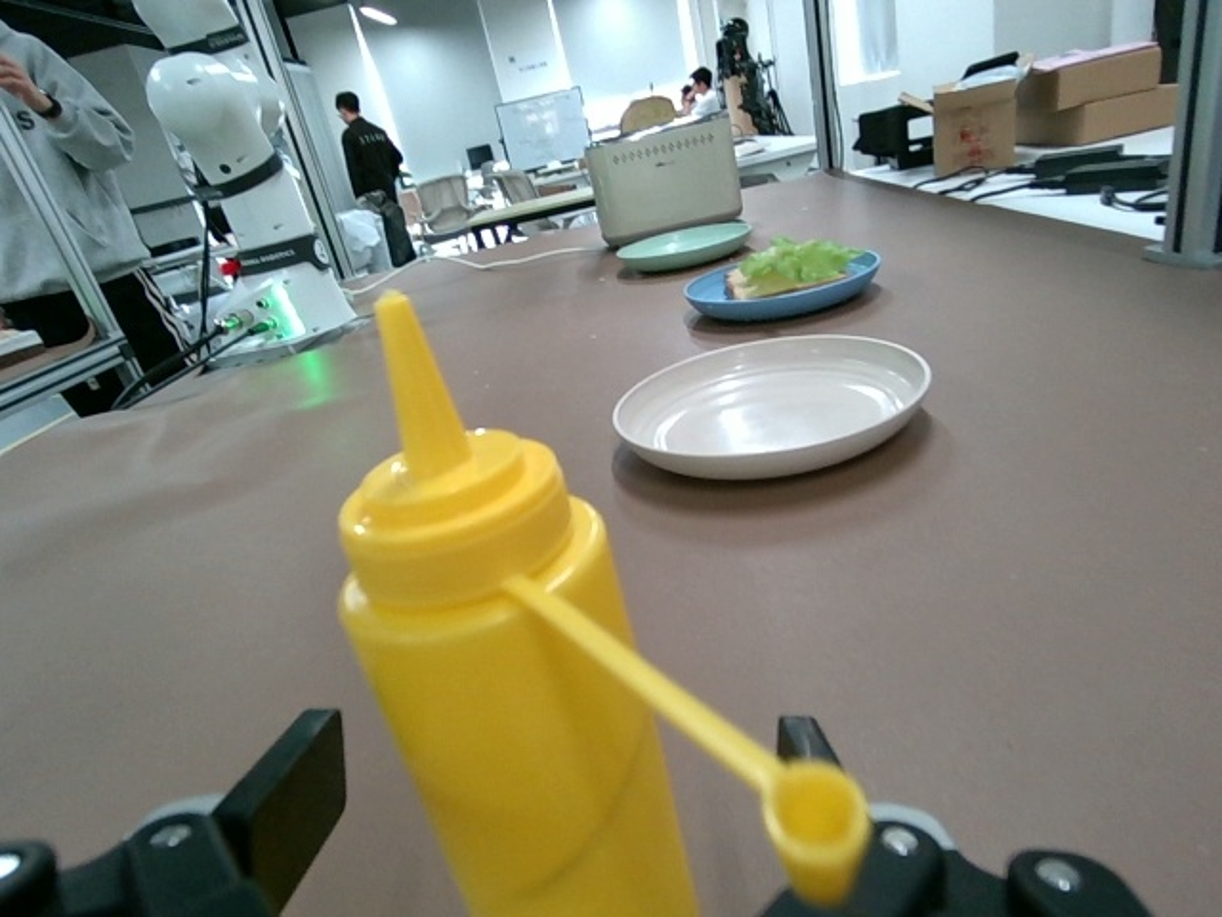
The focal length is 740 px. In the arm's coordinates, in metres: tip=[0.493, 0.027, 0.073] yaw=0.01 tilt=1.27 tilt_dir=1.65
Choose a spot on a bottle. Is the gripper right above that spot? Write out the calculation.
Bottle: pixel (531, 753)
Going straight down, the gripper lands: below the image
Error right in the image: about 0.004 m
Error up in the image: about -0.037 m, ignoring height (the point only appears above the landing spot because of the viewpoint)
Image right, in the arm's axes = (cos(yaw), sin(yaw)) = (cos(0.01), sin(0.01)) = (1.000, 0.010)
Image up, in the arm's axes = (-sin(yaw), cos(yaw)) = (-0.010, 1.000)
Move = error right * image right + error up * image up = 0.004 * (1.000, 0.010) + (-0.037) * (-0.010, 1.000) = (0.004, -0.037) m
Goal = tip + move = (0.493, 0.027) + (0.004, -0.037) = (0.497, -0.010) m
Length of the move = sqrt(0.004^2 + (-0.037)^2) = 0.037 m
Lined up (within 0.02 m)? 0.037 >= 0.02, so no
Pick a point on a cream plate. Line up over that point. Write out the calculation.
Cream plate: pixel (783, 405)
Going straight down, the gripper lands: below the image
Error right in the image: about 0.112 m
Error up in the image: about 0.337 m
Image right, in the arm's axes = (cos(yaw), sin(yaw)) = (cos(0.01), sin(0.01)) = (1.000, 0.010)
Image up, in the arm's axes = (-sin(yaw), cos(yaw)) = (-0.010, 1.000)
Move = error right * image right + error up * image up = 0.112 * (1.000, 0.010) + 0.337 * (-0.010, 1.000) = (0.109, 0.338) m
Goal = tip + move = (0.493, 0.027) + (0.109, 0.338) = (0.602, 0.365) m
Length of the move = sqrt(0.109^2 + 0.338^2) = 0.355 m
Lined up to begin with (within 0.02 m)? 0.355 >= 0.02, so no
